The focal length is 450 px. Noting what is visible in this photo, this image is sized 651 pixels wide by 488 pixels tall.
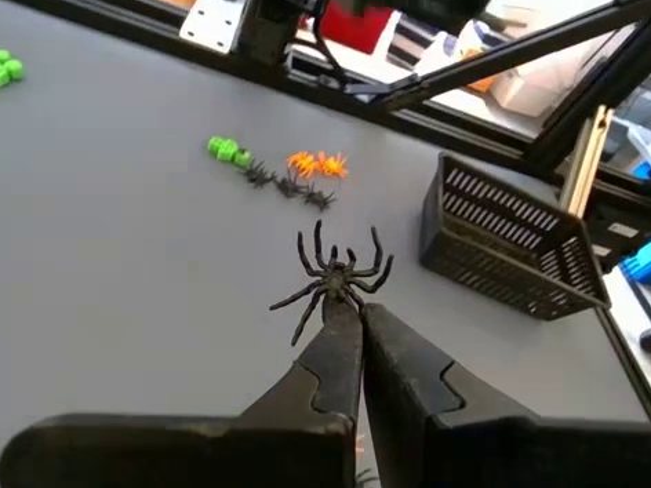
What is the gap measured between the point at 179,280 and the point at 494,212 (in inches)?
11.89

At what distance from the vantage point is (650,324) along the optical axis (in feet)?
6.474

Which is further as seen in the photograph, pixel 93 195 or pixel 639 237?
pixel 639 237

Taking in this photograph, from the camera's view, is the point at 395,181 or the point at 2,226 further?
the point at 395,181

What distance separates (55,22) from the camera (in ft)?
1.284

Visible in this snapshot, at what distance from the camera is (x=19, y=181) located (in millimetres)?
275

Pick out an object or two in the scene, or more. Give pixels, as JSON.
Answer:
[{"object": "black spider", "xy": [333, 276]}]

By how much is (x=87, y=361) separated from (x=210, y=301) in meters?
0.078

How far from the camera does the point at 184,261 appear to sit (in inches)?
11.32

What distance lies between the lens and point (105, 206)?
290mm

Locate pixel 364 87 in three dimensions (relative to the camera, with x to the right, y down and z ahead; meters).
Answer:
(0.043, -0.172, 0.495)

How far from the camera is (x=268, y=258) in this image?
0.317 meters

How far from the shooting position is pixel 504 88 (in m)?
2.959

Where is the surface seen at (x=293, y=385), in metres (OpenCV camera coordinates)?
(-0.005, 0.021, 0.065)

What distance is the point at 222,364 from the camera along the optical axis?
253 millimetres

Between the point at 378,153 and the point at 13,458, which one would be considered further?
the point at 378,153

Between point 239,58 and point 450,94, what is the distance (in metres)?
0.302

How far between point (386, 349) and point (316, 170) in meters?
0.339
